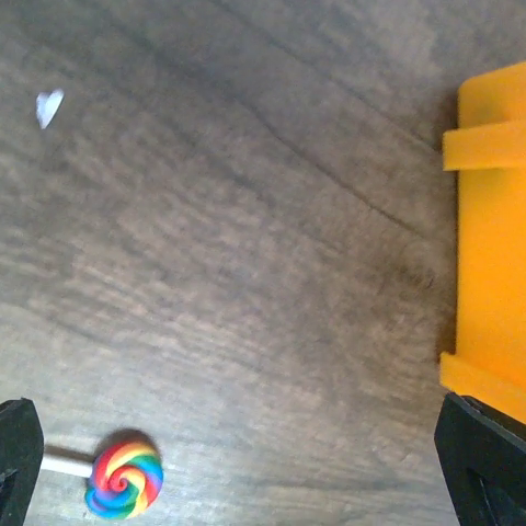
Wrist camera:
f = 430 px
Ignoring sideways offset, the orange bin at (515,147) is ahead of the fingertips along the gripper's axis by 2.6 in.
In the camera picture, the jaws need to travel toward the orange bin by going up.
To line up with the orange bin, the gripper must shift right.
